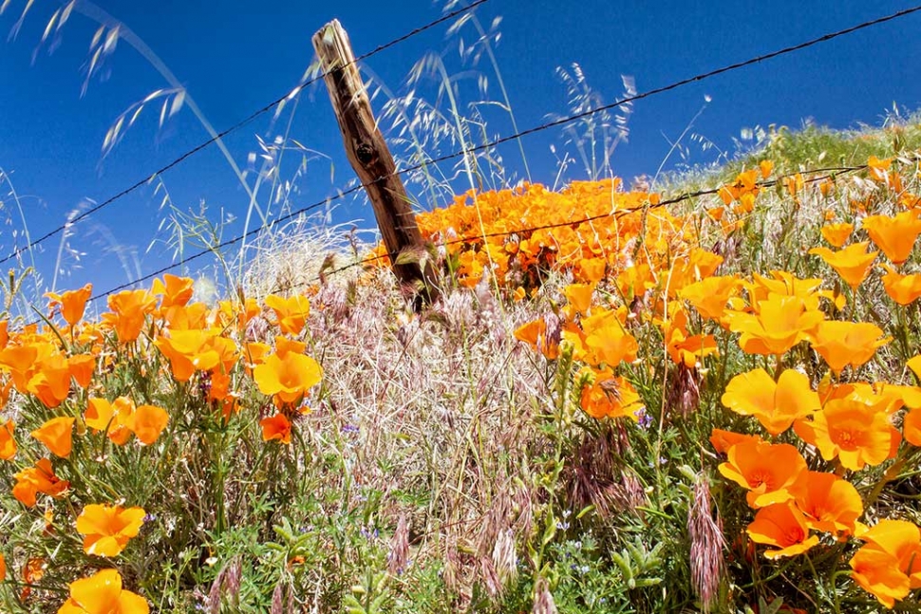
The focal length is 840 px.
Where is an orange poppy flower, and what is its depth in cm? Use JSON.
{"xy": [850, 433], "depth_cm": 53.1}
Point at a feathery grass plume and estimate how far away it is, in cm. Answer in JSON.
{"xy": [399, 548], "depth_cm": 58.0}
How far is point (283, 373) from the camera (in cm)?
63.8
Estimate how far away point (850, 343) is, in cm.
54.6
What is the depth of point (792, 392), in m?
0.534
